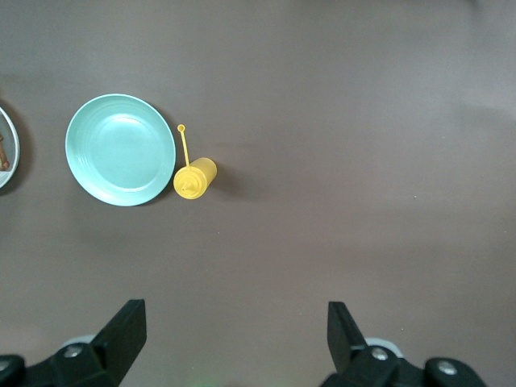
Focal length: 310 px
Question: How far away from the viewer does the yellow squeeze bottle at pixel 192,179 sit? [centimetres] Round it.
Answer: Around 43 centimetres.

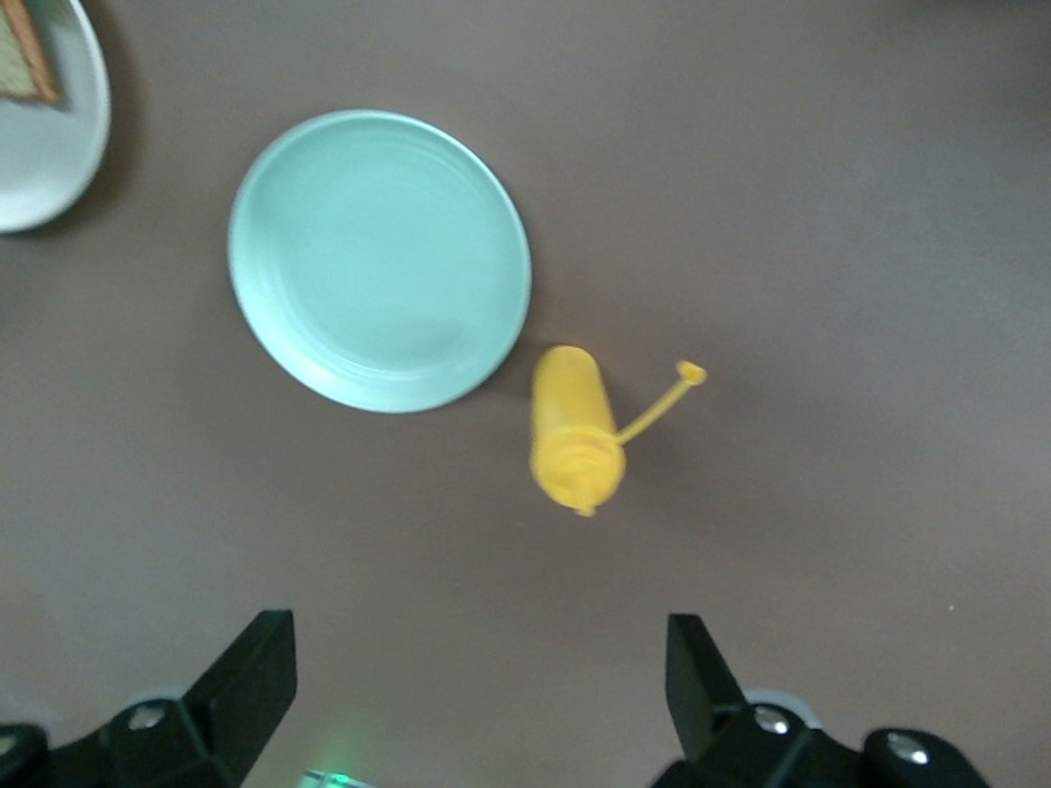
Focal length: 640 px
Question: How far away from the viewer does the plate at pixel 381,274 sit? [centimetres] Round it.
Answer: Around 44 centimetres.

